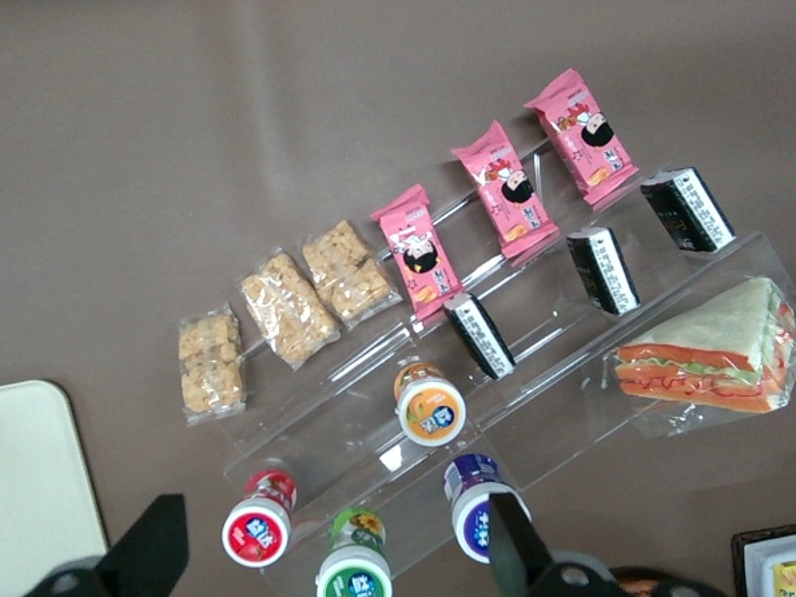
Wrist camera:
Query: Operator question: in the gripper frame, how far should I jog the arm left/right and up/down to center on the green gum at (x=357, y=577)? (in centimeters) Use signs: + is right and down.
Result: -0.4, 15.8
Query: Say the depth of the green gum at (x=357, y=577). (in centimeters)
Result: 37.0
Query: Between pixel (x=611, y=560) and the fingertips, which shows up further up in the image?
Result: the fingertips
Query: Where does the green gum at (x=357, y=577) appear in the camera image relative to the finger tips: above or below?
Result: below
